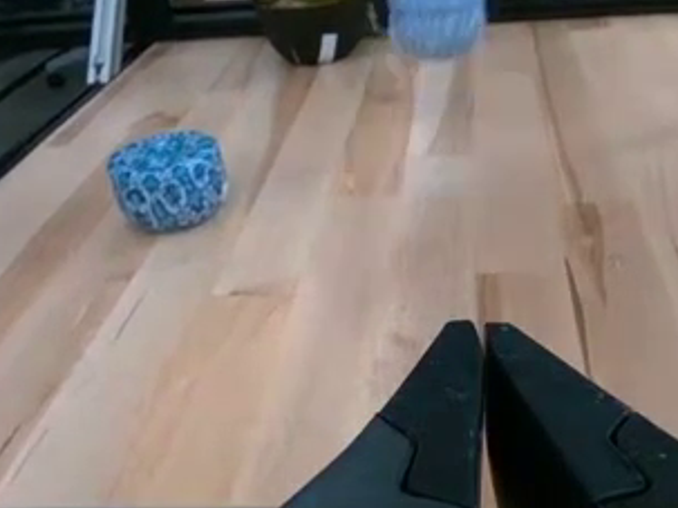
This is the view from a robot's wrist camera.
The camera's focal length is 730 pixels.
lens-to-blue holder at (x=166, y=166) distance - 15.6 inches
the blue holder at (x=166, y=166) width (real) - 2.3 inches
